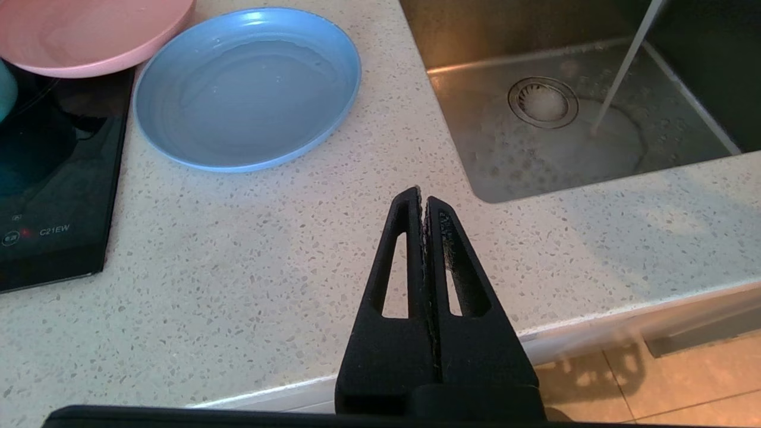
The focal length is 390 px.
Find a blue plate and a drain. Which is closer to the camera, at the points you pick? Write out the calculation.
Blue plate: at (247, 90), depth ≈ 37.7 cm
Drain: at (543, 100), depth ≈ 61.6 cm
Depths: 37.7 < 61.6
Closer to the camera: blue plate
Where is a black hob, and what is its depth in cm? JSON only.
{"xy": [62, 126], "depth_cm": 35.5}
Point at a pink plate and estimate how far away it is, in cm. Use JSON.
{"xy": [69, 39], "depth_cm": 40.4}
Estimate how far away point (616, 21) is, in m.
0.666
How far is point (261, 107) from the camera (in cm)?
36.6
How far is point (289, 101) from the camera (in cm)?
36.9
